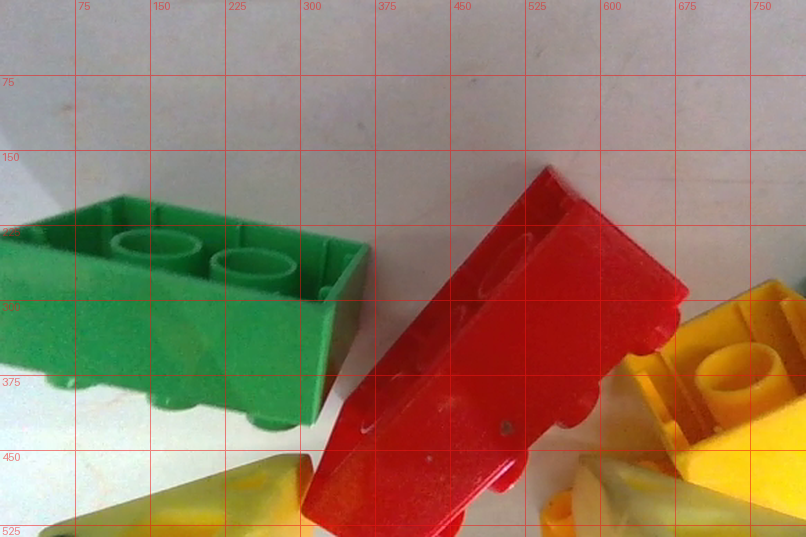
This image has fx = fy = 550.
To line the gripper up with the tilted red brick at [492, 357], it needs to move 6 millimetres to the right.
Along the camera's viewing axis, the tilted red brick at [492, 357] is 73 millimetres out.
